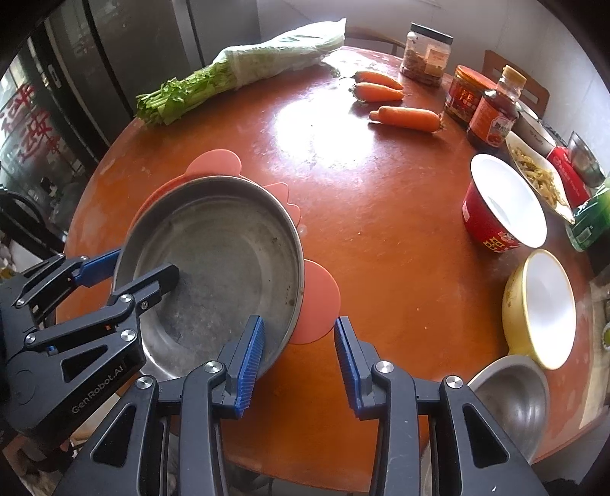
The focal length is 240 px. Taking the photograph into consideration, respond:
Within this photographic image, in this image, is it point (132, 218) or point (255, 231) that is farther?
point (132, 218)

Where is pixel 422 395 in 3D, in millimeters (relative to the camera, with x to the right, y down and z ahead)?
(43, 47, 65)

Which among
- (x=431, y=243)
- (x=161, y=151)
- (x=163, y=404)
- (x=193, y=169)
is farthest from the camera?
(x=161, y=151)

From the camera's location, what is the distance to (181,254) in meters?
0.149

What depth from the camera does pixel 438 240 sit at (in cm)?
19.2

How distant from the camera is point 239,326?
13.7cm

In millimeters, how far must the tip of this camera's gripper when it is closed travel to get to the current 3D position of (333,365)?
50

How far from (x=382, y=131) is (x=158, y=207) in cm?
26.8

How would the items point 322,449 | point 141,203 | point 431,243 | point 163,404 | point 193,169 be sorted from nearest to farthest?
point 163,404, point 322,449, point 193,169, point 431,243, point 141,203

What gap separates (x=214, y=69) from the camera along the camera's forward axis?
25.1 centimetres

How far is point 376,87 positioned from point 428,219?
0.733ft

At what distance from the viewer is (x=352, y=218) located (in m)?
0.202

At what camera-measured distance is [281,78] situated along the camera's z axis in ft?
1.077

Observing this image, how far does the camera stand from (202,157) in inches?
6.27

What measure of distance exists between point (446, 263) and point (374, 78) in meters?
0.324

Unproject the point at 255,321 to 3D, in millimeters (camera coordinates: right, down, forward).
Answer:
(-22, 30, 113)

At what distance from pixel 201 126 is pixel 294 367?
31.9 centimetres

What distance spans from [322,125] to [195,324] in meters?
0.261

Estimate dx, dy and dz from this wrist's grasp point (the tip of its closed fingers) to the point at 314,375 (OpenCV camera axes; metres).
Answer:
(0.009, 0.044, 0.023)

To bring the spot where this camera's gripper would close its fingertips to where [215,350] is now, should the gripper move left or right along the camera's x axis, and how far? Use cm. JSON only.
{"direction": "left", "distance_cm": 5.5}

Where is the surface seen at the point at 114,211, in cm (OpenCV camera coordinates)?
(-22.8, -6.0, 21.6)

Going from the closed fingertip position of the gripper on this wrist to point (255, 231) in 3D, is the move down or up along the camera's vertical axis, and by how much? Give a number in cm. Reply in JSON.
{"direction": "up", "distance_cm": 5.6}

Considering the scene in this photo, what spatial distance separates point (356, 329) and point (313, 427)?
0.259 ft

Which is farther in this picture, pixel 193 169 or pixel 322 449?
pixel 193 169

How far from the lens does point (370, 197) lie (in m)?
0.211

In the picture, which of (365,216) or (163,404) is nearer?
(163,404)

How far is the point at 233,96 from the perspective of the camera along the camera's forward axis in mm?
304
